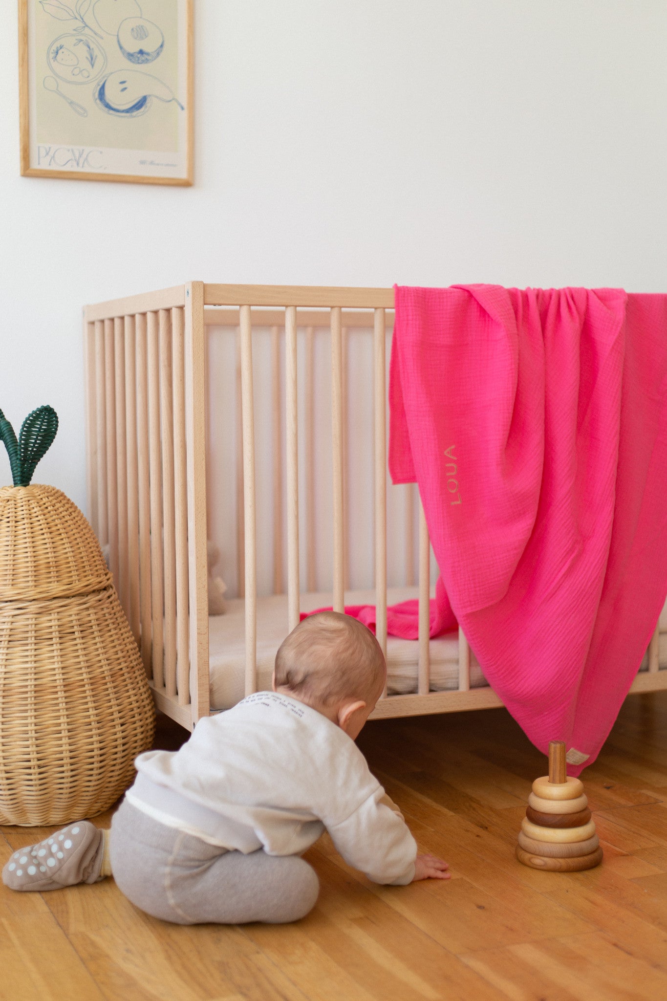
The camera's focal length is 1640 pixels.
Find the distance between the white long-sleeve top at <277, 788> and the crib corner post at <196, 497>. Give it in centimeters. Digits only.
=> 54.2
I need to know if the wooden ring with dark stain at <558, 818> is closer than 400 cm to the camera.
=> yes
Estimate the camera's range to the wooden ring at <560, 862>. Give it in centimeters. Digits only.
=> 246.2
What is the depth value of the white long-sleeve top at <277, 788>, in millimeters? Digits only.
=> 2282
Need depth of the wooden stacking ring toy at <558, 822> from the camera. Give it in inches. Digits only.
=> 97.6
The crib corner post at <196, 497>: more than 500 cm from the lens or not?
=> no
